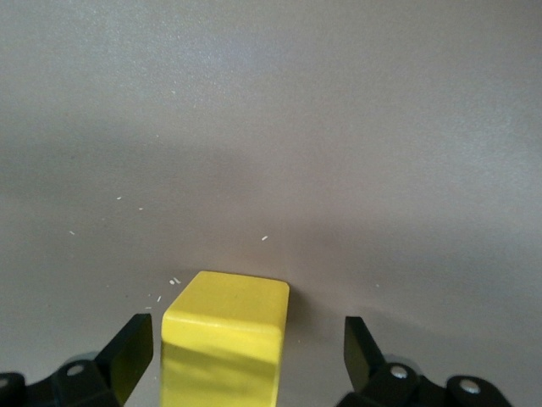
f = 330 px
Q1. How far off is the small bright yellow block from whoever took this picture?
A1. roughly 12.6 cm

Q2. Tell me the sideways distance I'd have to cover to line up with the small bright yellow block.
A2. left: 0.9 cm

